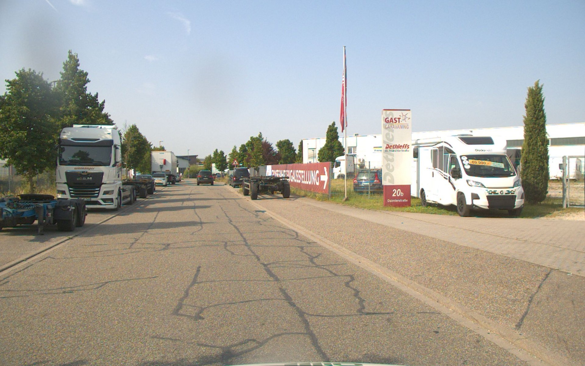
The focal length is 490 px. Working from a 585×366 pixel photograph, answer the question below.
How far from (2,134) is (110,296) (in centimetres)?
1625

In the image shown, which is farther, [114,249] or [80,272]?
[114,249]

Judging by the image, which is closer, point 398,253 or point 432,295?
point 432,295

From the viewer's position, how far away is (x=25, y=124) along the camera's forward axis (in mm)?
20929

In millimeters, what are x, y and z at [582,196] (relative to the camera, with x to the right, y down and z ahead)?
(15700, 849, 27111)

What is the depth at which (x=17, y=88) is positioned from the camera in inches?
805

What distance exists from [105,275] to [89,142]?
15239 millimetres

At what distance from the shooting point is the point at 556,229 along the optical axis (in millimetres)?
12636

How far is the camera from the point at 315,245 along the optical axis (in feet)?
38.2

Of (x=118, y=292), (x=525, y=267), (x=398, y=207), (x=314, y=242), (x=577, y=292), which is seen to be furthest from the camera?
(x=398, y=207)

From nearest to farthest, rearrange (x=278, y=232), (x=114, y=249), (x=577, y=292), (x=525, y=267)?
(x=577, y=292), (x=525, y=267), (x=114, y=249), (x=278, y=232)

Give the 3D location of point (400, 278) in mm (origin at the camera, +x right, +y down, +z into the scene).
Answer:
(1606, 1454, 7653)

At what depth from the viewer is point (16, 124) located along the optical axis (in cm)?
2076

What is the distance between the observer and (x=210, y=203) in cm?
2704

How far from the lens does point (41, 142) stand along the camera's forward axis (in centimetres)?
2132

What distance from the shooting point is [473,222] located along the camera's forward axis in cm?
1435

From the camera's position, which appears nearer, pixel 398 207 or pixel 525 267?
pixel 525 267

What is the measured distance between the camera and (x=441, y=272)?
25.5 feet

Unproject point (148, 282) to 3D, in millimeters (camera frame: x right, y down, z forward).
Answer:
(-2213, 1456, 7334)

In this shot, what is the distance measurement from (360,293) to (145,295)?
292 centimetres

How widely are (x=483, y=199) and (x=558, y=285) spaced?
9.97 m

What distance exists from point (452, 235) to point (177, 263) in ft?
21.8

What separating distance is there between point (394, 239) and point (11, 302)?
7.93 metres
